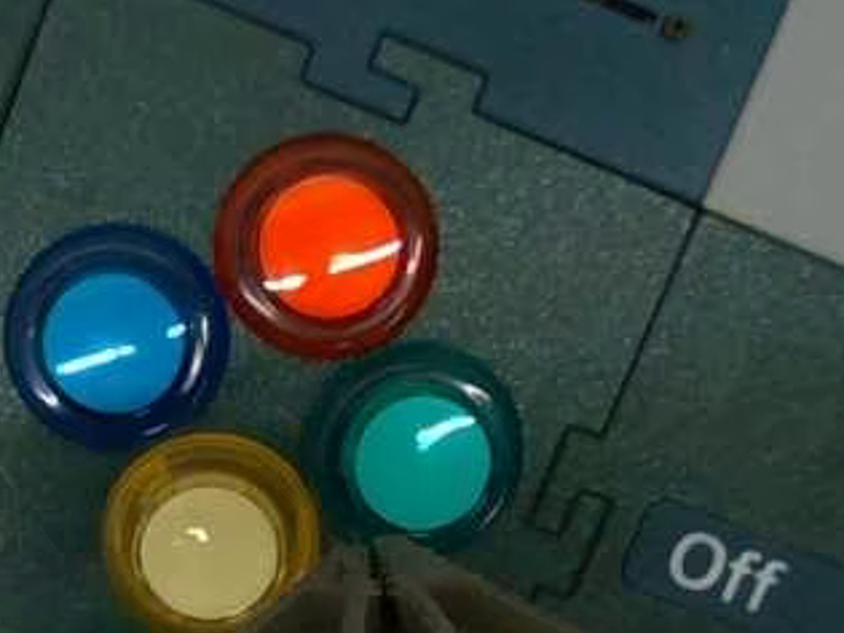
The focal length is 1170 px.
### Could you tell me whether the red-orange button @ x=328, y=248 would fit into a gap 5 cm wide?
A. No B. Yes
B

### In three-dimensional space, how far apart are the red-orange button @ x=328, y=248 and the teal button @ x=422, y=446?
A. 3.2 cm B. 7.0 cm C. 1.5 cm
A

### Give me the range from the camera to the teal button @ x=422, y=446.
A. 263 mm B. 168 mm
B

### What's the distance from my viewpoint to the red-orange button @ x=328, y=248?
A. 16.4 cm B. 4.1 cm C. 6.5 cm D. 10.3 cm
A

